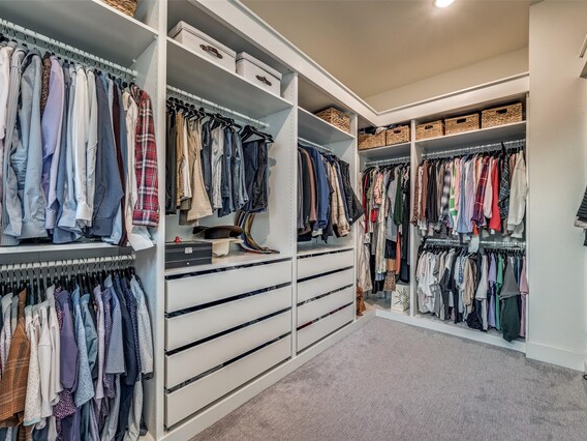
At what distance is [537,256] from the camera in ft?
7.31

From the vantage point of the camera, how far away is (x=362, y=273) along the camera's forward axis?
3211 mm

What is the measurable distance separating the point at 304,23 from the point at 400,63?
122cm

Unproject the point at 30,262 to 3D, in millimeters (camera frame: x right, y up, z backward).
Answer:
(-1223, -195, -1379)

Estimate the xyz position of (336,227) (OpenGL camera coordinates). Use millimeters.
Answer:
(395, -62, -2633)

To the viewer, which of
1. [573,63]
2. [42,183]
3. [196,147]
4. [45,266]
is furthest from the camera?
[573,63]

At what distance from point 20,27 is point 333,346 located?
273 centimetres

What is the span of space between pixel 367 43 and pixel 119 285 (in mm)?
2938

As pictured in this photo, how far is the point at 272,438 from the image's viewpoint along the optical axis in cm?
145

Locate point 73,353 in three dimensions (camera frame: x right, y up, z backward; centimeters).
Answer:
(-88, -54, -119)

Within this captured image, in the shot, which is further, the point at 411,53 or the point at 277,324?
the point at 411,53

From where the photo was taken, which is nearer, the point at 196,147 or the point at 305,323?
the point at 196,147

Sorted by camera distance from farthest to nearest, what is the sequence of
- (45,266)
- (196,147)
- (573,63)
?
(573,63) → (196,147) → (45,266)

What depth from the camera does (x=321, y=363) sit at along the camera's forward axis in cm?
220

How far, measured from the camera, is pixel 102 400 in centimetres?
135

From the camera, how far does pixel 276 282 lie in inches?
79.0

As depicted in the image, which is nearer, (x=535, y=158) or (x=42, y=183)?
(x=42, y=183)

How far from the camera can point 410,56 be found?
3025 mm

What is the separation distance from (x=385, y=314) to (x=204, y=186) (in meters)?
2.46

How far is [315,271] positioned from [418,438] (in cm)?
124

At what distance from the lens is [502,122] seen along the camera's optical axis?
8.02 ft

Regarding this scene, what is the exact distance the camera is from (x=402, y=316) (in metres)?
3.04

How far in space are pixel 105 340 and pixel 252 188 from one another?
46.4 inches
